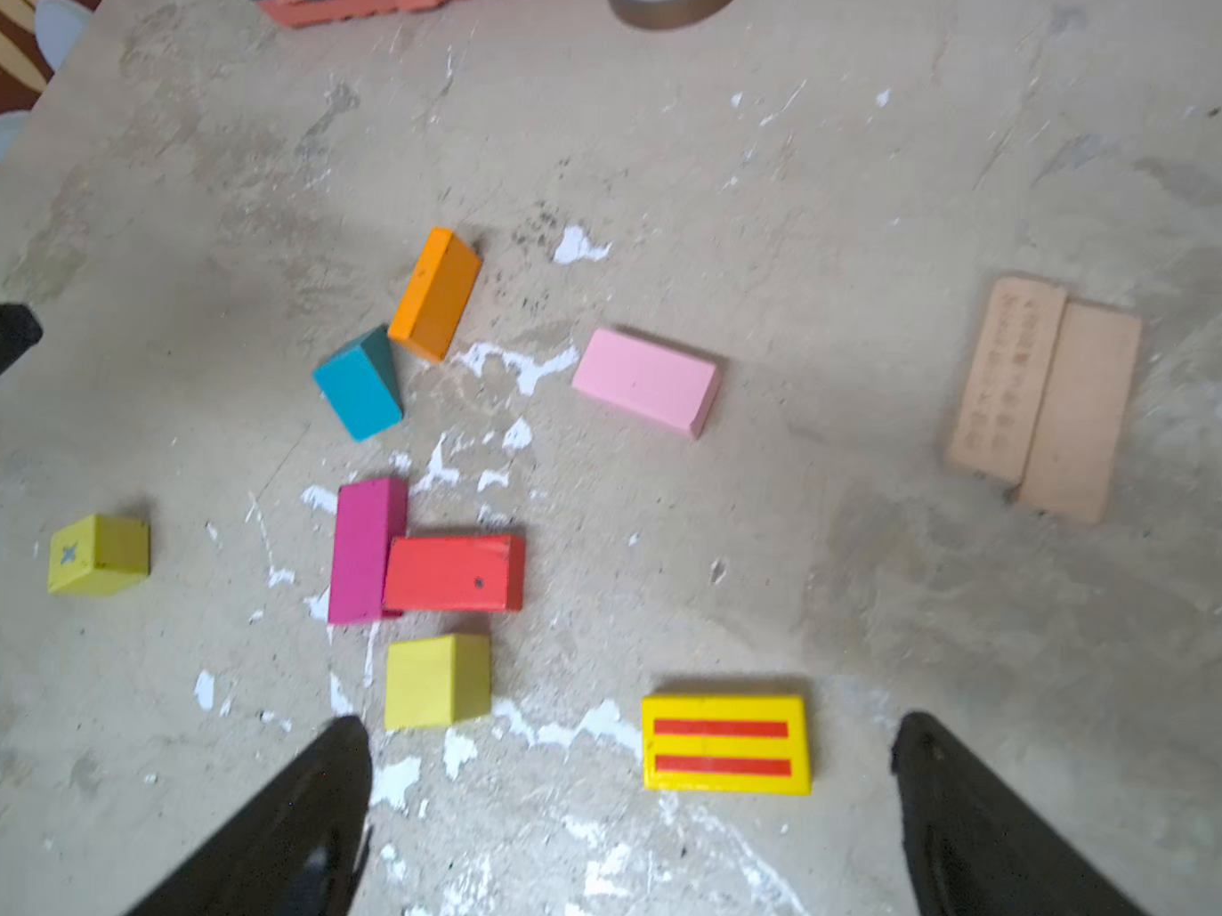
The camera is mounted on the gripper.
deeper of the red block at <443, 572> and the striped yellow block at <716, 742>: red block
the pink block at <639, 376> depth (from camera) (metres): 0.262
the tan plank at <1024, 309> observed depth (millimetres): 228
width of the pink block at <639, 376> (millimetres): 30
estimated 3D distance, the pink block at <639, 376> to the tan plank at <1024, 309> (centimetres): 15.1
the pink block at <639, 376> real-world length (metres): 0.062
